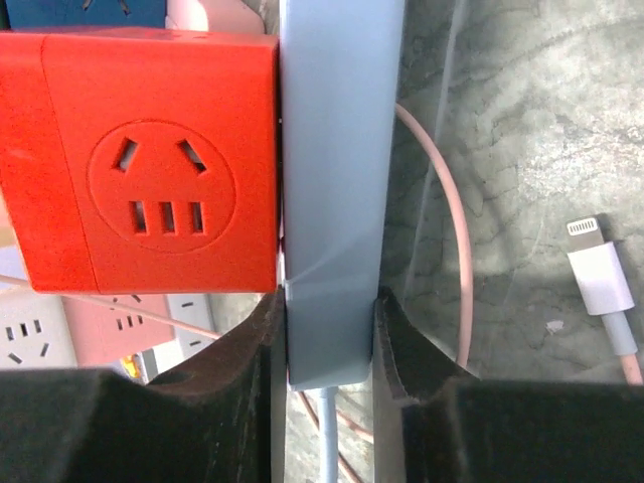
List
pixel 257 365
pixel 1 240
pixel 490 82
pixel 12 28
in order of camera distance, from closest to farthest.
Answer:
pixel 257 365, pixel 490 82, pixel 12 28, pixel 1 240

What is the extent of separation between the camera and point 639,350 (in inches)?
3.47

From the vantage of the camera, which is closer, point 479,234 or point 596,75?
point 596,75

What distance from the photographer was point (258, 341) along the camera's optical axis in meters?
0.094

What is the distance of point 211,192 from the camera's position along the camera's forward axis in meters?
0.103

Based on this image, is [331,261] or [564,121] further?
[331,261]

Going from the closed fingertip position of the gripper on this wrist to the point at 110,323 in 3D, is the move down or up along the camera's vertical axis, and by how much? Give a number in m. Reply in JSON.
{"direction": "down", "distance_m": 0.035}

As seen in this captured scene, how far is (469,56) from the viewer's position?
109 mm

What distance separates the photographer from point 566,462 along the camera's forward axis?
0.092 feet

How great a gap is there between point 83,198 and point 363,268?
7.0cm

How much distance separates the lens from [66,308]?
27.3cm

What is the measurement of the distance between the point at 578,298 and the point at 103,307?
27.5cm

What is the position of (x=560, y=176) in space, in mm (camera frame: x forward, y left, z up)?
(95, -55, 15)

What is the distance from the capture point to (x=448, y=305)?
13.2 cm

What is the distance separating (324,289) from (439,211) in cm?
4.1

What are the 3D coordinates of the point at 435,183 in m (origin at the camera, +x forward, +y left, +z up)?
(0.127, -0.034, 0.017)

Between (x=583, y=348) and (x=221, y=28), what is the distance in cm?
17.1

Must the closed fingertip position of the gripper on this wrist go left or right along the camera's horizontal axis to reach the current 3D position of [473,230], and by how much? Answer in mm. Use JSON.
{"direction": "right", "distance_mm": 37}

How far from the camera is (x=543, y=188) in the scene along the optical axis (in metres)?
0.099

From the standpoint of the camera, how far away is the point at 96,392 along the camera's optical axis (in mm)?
33

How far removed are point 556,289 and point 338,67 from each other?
7.3 centimetres

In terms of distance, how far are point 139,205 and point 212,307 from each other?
22.9 centimetres

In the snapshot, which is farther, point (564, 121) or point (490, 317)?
point (490, 317)

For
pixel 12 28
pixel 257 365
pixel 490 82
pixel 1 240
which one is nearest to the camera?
pixel 257 365

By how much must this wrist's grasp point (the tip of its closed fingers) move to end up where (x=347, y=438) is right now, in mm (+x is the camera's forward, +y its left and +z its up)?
(51, -7, -72)

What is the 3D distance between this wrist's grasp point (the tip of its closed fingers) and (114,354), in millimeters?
204

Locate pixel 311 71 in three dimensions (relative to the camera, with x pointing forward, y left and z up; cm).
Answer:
(9.7, 0.2, 3.7)
